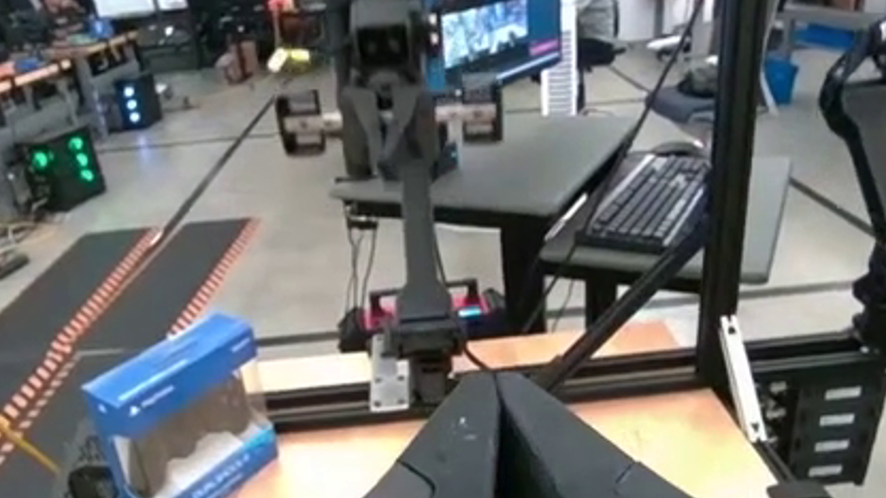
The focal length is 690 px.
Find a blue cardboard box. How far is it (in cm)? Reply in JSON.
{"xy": [184, 426], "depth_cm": 73.9}
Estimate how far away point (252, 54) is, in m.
6.24
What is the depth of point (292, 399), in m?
0.92
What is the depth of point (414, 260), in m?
0.87
